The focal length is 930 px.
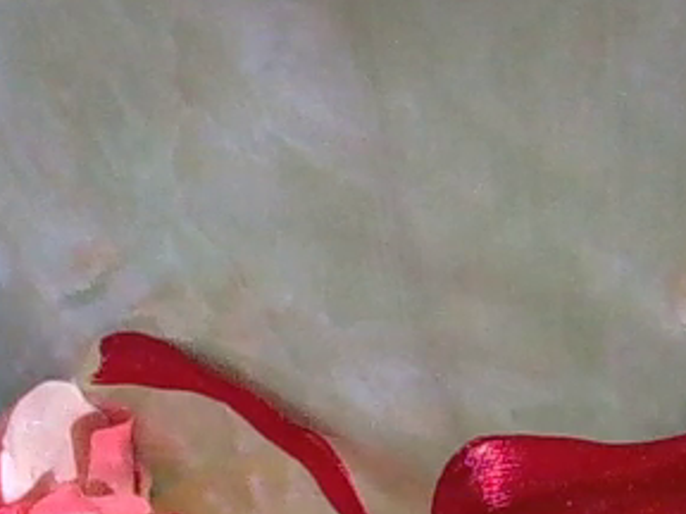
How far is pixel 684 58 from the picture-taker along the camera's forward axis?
0.375 feet

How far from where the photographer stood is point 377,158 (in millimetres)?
162

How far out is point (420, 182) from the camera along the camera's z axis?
0.159m

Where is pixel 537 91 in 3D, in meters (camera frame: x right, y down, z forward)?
(0.028, -0.024, 0.132)

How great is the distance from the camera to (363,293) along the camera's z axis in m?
0.189

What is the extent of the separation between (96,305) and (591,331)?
164 millimetres

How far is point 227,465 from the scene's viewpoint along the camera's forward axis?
0.943ft

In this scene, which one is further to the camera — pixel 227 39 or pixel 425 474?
pixel 425 474

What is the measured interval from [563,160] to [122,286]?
0.151 metres

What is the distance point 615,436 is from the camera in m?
0.166

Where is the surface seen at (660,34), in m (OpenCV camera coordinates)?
(0.040, -0.028, 0.114)

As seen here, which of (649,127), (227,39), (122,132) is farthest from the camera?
(122,132)

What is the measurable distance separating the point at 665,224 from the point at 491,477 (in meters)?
0.059

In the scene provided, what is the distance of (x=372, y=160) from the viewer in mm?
163

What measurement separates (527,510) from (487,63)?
2.83 inches

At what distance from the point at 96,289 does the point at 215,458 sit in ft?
0.210

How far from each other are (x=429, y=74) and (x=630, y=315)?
5.0 cm

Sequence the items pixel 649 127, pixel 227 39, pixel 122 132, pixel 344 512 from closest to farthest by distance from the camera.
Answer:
pixel 649 127 → pixel 227 39 → pixel 122 132 → pixel 344 512

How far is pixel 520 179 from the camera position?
14.4 centimetres

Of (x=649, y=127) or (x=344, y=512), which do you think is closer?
(x=649, y=127)

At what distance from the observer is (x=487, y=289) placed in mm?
164

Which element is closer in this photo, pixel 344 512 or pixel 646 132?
pixel 646 132

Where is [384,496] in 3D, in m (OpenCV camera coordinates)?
(0.011, 0.061, 0.236)
